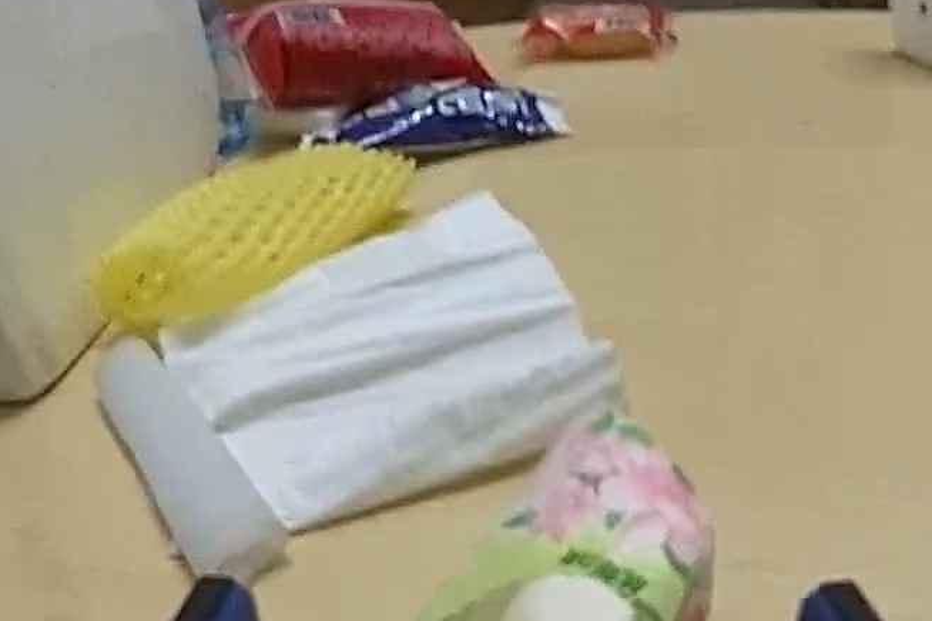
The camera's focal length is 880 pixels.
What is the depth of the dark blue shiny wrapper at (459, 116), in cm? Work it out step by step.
Physical size ≈ 11.1 cm
Opposite edges: (308, 139), (553, 102)
Size in the image = √((553 − 308)² + (139 − 102)²) = 248 px
Depth = focal length × physical size ÷ size in the image = 880 × 11.1 ÷ 248 = 39.4 cm
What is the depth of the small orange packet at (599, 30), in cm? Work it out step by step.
Physical size ≈ 8.1 cm
Opposite edges: (521, 33), (668, 29)
Size in the image = √((668 − 521)² + (33 − 29)²) = 147 px
Depth = focal length × physical size ÷ size in the image = 880 × 8.1 ÷ 147 = 48.5 cm
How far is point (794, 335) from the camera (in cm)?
23.6
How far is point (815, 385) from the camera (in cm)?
21.7
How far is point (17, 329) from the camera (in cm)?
24.4
